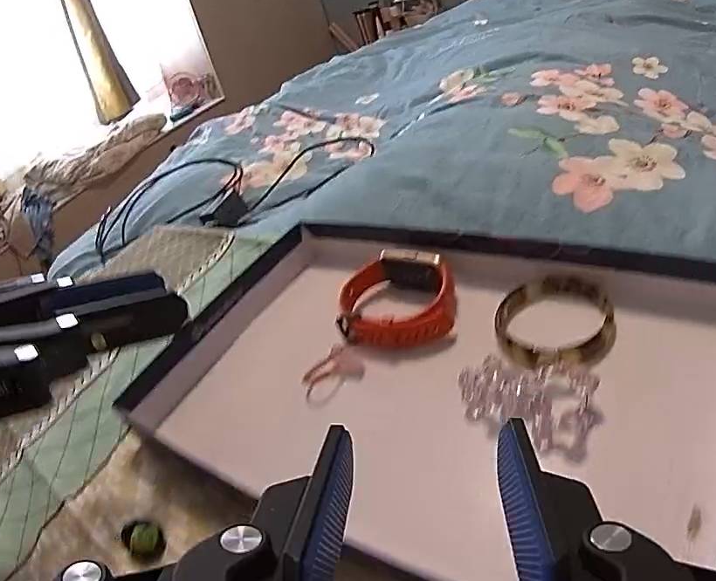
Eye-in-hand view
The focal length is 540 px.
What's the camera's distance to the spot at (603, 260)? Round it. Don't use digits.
Ten inches
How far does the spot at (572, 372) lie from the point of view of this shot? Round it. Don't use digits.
Nine inches
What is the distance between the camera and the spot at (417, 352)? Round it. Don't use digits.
Eleven inches
